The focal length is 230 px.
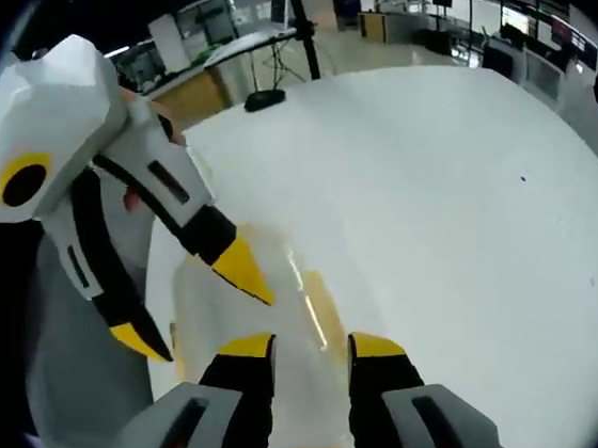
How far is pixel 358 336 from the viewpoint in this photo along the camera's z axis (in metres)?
0.097

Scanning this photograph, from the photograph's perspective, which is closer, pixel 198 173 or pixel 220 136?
pixel 198 173

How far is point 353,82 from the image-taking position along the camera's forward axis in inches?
18.75

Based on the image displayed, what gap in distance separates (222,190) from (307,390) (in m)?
0.290

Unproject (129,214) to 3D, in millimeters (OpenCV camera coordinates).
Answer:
(-300, -18, 320)

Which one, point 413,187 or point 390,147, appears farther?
point 390,147

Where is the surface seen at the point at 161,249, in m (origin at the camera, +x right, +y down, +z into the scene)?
(-0.208, 0.037, 0.297)

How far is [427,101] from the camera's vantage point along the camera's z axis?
1.226 feet

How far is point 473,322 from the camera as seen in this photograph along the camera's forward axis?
0.504 ft

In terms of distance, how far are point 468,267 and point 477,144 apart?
240 mm

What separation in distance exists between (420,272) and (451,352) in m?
0.088

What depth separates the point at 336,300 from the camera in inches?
8.06

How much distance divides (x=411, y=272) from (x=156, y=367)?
31.4 centimetres

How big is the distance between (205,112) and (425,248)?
1.831m

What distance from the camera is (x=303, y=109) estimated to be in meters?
0.427

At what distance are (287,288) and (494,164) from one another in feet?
1.171

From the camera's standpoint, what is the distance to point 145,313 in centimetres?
11.9

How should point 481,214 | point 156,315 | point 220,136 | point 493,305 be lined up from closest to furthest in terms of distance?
point 493,305 < point 481,214 < point 156,315 < point 220,136

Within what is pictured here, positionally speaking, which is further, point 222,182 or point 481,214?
point 222,182

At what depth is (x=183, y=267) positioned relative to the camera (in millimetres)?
268

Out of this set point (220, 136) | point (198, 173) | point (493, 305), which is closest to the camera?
point (198, 173)

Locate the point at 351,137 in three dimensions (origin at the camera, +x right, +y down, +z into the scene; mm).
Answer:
(84, -140, 339)

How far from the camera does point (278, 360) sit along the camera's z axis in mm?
184
